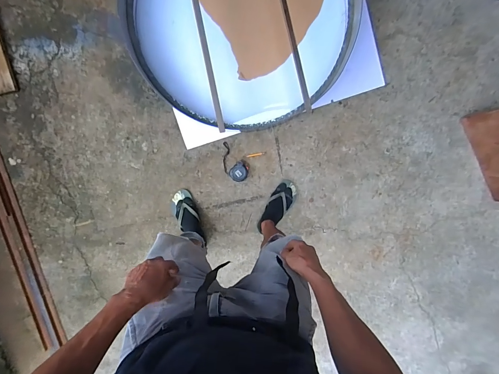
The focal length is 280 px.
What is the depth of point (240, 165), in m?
1.21
